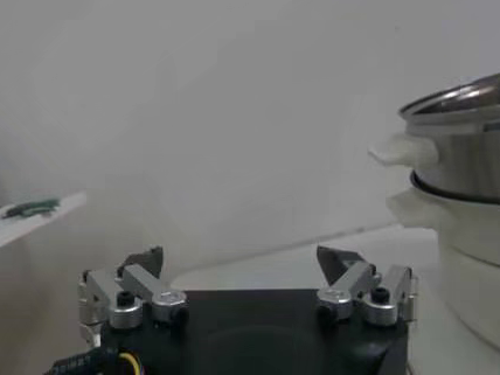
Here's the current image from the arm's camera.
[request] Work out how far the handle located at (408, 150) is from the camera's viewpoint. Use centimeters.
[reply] 33 cm
